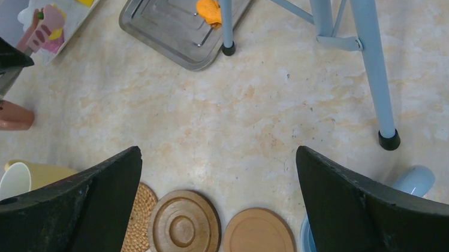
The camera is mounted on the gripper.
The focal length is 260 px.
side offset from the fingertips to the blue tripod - 10 cm right.
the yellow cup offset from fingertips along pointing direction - 10 cm.
